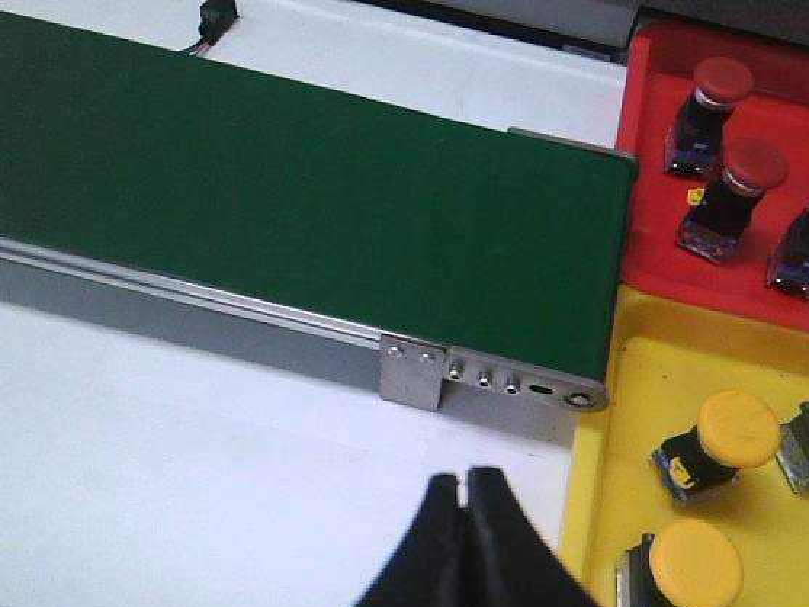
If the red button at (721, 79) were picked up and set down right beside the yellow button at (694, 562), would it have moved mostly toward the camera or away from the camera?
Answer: Toward the camera.
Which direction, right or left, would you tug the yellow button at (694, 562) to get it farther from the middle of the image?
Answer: Right.
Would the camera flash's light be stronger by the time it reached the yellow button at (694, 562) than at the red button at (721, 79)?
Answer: Yes.
